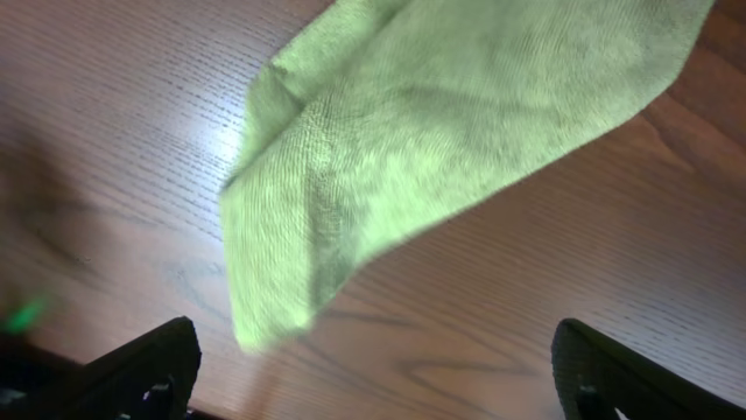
How deep is the lime-green cloth at column 426, row 97 relative to the fingertips, in the gripper's pointing direction, in millimeters? No need to be exact. Just the number.
117
Please state the horizontal and vertical adjustment that aligns the gripper's axis with the lime-green cloth at column 426, row 97. Use millimeters. No need to be exact.
right: 27; up: 44
